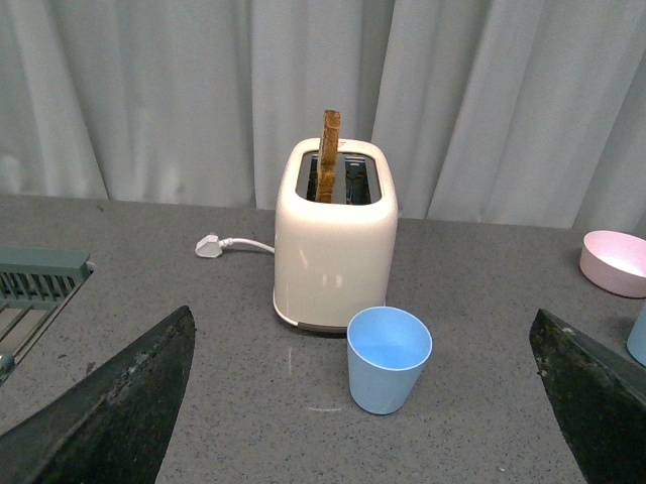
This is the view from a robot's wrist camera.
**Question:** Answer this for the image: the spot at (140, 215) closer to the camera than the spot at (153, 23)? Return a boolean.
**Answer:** False

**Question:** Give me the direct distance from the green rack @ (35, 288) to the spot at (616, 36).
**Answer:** 88.8 cm

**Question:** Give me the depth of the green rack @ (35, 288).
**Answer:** 57.1 cm

